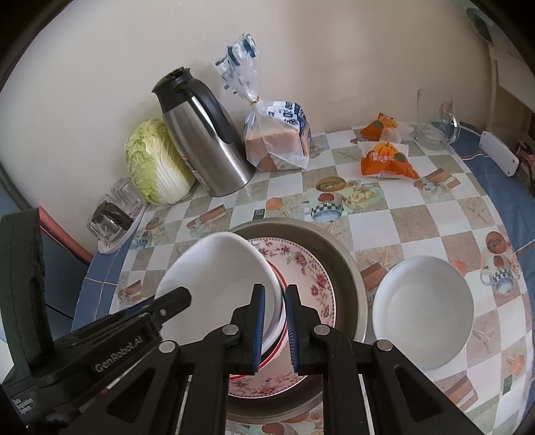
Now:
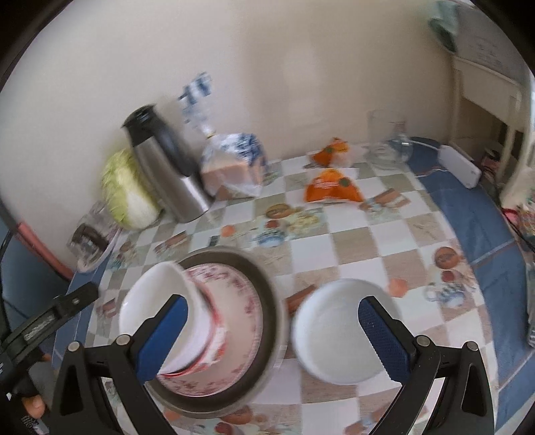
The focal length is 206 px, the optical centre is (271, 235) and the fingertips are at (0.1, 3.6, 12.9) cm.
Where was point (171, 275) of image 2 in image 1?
[231, 247]
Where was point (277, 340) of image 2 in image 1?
[356, 324]
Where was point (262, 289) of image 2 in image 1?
[332, 267]
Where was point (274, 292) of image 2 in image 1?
[349, 269]
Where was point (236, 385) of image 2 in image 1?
[305, 381]
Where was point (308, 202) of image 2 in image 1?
[362, 175]
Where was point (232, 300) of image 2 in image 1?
[295, 280]
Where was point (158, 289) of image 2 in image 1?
[211, 264]
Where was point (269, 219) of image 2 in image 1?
[321, 192]
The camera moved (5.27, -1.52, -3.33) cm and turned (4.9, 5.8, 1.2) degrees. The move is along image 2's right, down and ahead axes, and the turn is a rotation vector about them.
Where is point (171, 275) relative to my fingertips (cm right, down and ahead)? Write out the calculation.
Same point in image 1: (231, 247)
Lens distortion: too large to triangulate
Estimated depth ≈ 19.0 cm
Right of the camera ≈ -10.2 cm
Down from the camera ≈ 4.1 cm
Offset = (right, down, depth) − fingertips = (-10.2, 4.1, 19.0) − (0.1, 3.6, 12.9) = (-10.3, 0.5, 6.1) cm
Between the fingers? no
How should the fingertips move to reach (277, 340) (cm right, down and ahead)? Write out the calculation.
Same point in image 1: (356, 324)
Lens distortion: too large to triangulate
Estimated depth ≈ 18.5 cm
Right of the camera ≈ 0.6 cm
Down from the camera ≈ 10.3 cm
Offset = (right, down, depth) − fingertips = (0.6, 10.3, 18.5) − (0.1, 3.6, 12.9) = (0.5, 6.7, 5.6) cm
Between the fingers? no
